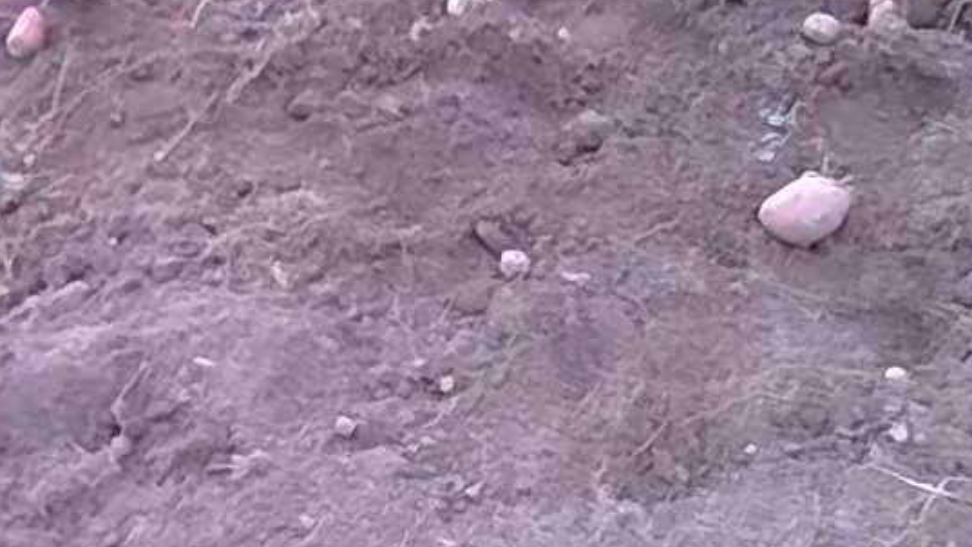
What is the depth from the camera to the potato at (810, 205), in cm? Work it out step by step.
Edges: (770, 235), (846, 184)
True size across the line of sight ≈ 7.5 cm
Size in the image = √((846 - 770)² + (235 - 184)²) = 92 px
Focal length ≈ 1050 px
Depth = focal length · true size / size in the image = 1050 · 7.5 / 92 = 85.6 cm
